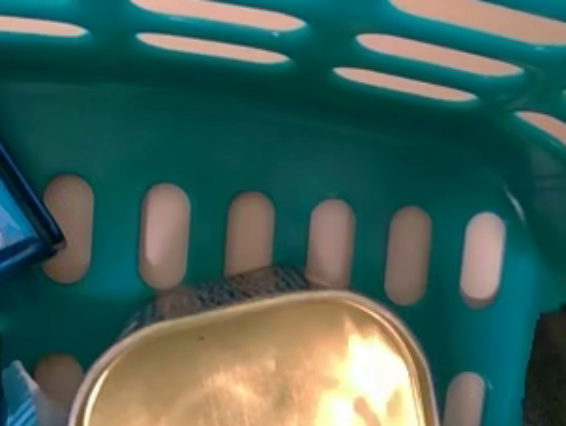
**Checking: how far is the surface at column 454, row 383 from my camera right now? Answer in a sentence.**
From the look of it, the surface at column 454, row 383 is 16.8 cm from the camera.

**How far from the camera would you say the surface at column 72, row 57 is? Answer in a sentence.**
The surface at column 72, row 57 appears at a camera distance of 13.6 cm.

**I'm checking: the surface at column 405, row 353 further than 4 cm from the camera? Answer yes or no.**
Yes.

